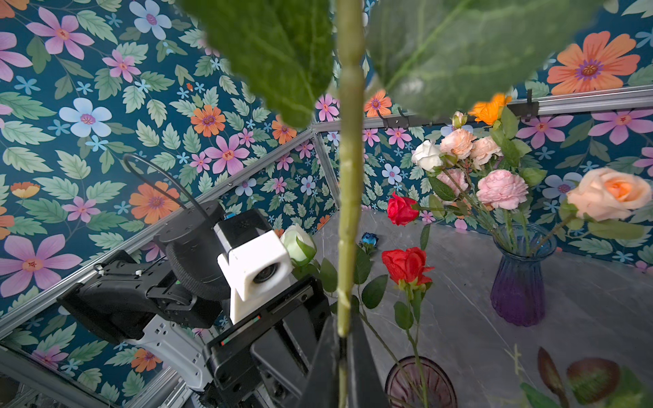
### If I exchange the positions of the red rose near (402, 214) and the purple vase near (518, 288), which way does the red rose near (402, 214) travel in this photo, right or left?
right

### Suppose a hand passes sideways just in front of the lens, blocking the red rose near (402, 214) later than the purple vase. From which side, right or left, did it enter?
right

